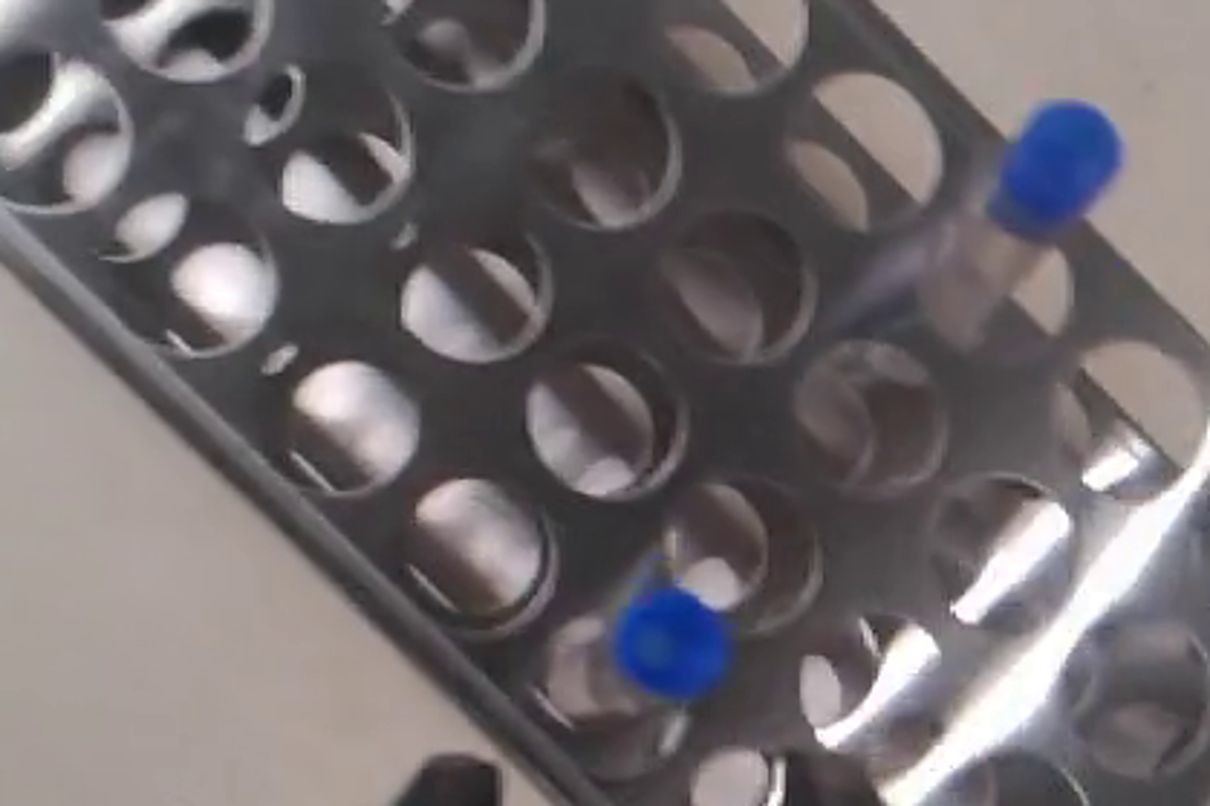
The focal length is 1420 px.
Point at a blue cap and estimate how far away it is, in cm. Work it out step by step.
Position in the image: (674, 642)
Opposite edges: (617, 618), (725, 672)
Size in pixels = √((725 − 617)² + (672 − 618)²) = 121 px
Physical size ≈ 1.4 cm
Depth = focal length × physical size / size in pixels = 1420 × 1.4 / 121 = 16.4 cm
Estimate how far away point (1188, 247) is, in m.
0.294
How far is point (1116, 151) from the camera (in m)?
0.163
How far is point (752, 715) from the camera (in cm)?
19.3
